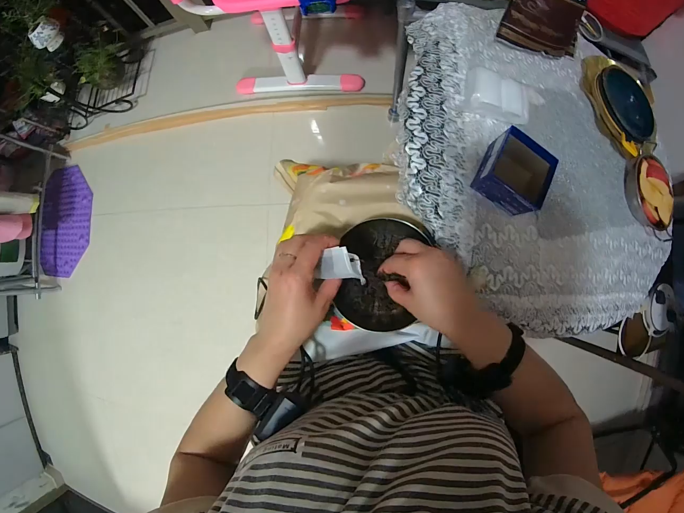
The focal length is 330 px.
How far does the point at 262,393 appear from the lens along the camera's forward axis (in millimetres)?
337

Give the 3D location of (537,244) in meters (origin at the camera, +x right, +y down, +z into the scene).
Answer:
(0.280, -0.017, 0.407)

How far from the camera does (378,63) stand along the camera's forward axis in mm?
910

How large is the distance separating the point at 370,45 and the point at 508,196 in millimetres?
832

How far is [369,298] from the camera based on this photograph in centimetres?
43.9

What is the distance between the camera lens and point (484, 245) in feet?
1.32

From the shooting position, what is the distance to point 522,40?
0.37 metres

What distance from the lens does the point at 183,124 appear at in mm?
953

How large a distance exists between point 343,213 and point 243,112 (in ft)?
2.34

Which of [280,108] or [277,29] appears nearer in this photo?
[277,29]

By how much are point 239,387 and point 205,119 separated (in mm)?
927

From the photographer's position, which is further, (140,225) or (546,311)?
(140,225)

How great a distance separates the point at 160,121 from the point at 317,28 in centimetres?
63.7

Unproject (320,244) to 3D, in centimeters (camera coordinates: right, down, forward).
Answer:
(-2.4, -1.4, 36.2)

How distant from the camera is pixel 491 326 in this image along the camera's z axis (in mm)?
304

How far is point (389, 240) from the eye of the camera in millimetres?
445

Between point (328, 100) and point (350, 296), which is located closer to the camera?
point (350, 296)

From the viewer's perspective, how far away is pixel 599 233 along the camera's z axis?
1.305ft

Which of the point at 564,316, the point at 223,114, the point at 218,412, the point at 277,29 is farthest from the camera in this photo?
the point at 223,114

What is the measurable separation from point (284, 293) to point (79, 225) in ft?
4.20

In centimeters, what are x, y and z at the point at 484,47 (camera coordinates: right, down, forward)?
(23.1, -33.4, 40.7)

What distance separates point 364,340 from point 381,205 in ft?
0.63

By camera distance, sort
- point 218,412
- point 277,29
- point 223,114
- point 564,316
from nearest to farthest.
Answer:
point 218,412 → point 564,316 → point 277,29 → point 223,114
